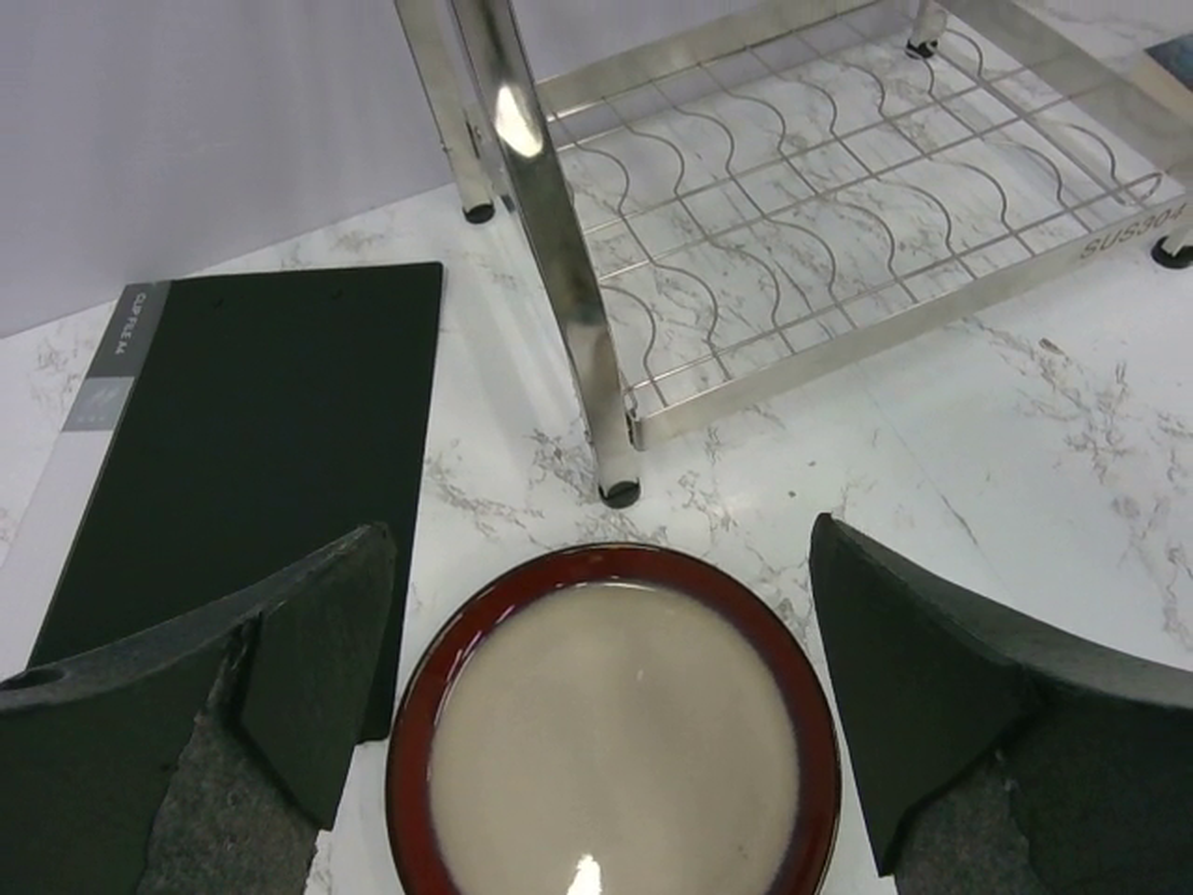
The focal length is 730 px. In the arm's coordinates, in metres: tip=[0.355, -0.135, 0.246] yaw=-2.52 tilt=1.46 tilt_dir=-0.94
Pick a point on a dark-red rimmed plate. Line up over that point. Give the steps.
Dark-red rimmed plate: pixel (616, 722)
Where the gripper would land: (664, 759)
Error right in the image ~ -0.024 m
Error up in the image ~ 0.017 m
Image right, in the arm's axes = (cos(yaw), sin(yaw)) = (cos(-2.52), sin(-2.52)) = (-0.813, -0.582)
Image up, in the arm's axes = (-sin(yaw), cos(yaw)) = (0.582, -0.813)
Move = error right * image right + error up * image up = -0.024 * (-0.813, -0.582) + 0.017 * (0.582, -0.813) = (0.029, 0.000) m
Goal = tip + move = (0.355, -0.135) + (0.029, 0.000) = (0.384, -0.135) m
Length of the move = sqrt(0.029**2 + 0.000**2) = 0.029 m
Already lined up (within 0.02 m)? 0.029 >= 0.02, so no
